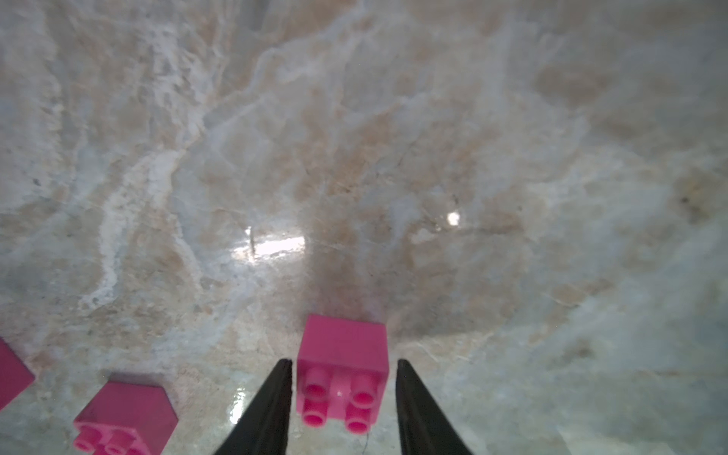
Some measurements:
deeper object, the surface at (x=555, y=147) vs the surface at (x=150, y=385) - the surface at (x=150, y=385)
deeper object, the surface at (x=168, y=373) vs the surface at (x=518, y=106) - the surface at (x=168, y=373)
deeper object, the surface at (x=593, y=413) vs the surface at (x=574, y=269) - the surface at (x=593, y=413)
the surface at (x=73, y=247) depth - 0.098 m
